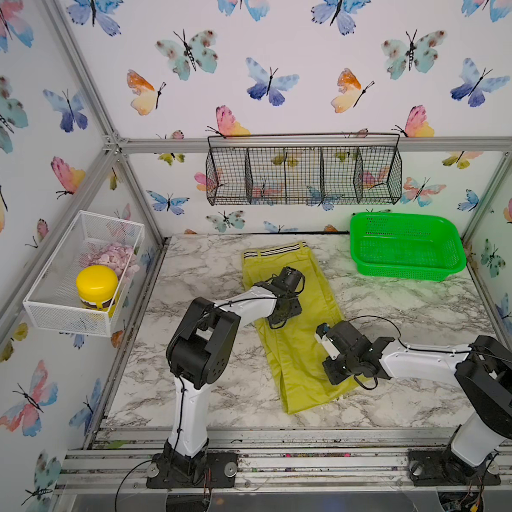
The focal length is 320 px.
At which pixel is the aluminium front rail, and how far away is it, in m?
(112, 458), 0.781 m
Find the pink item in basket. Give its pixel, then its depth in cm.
(122, 259), 70.0 cm
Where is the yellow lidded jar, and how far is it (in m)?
(96, 284), 0.644 m
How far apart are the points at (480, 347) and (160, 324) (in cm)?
87.9
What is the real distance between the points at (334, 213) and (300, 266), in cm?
24.6
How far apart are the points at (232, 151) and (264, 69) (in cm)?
23.2
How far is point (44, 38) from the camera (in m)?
0.714
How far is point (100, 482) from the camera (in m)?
0.743
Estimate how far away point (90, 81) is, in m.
0.818
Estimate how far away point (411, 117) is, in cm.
93.1
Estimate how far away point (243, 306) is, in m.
0.620
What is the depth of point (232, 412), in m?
0.838
